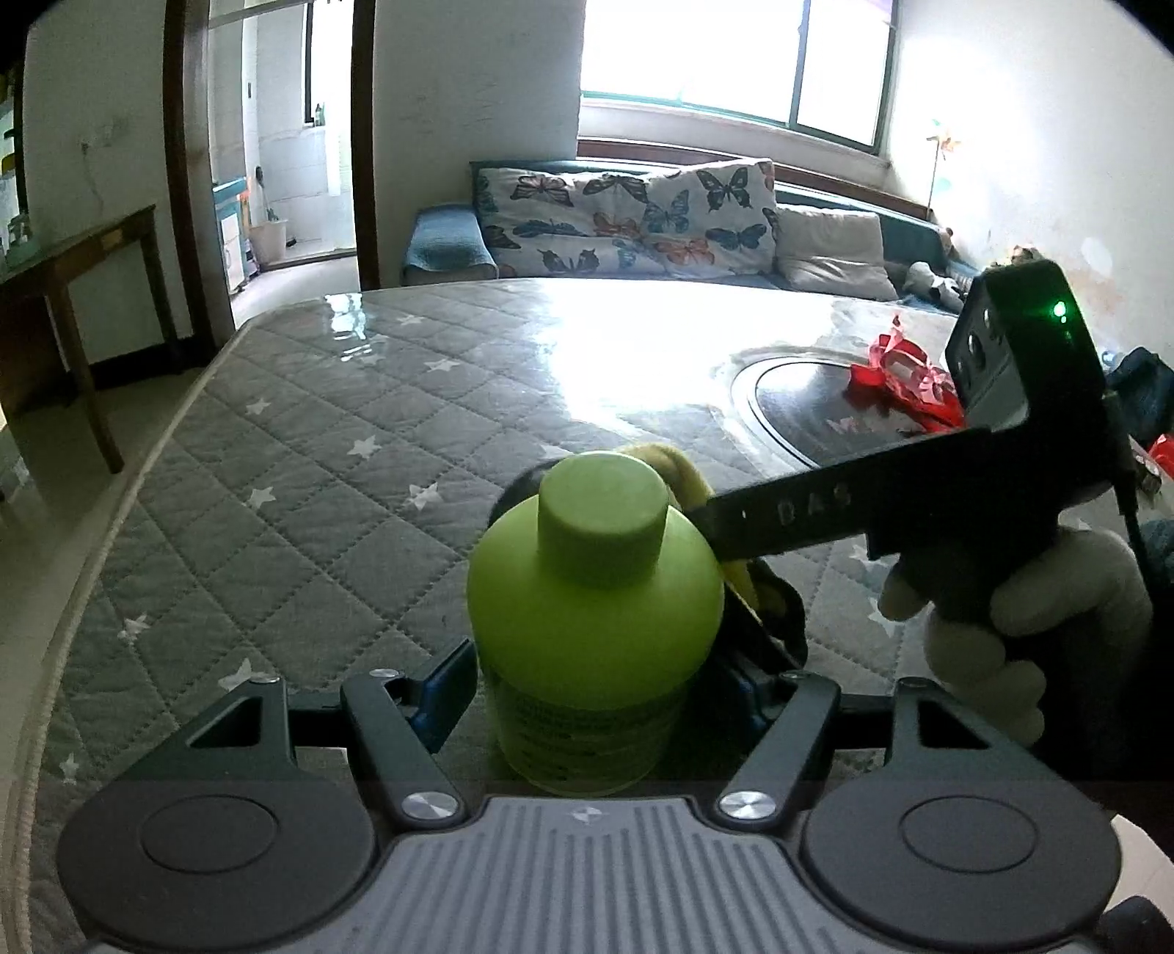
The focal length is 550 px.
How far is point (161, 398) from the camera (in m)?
1.633
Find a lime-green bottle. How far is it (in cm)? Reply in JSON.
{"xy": [596, 594], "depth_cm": 11.1}
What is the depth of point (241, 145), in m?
2.568
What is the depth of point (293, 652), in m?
0.212
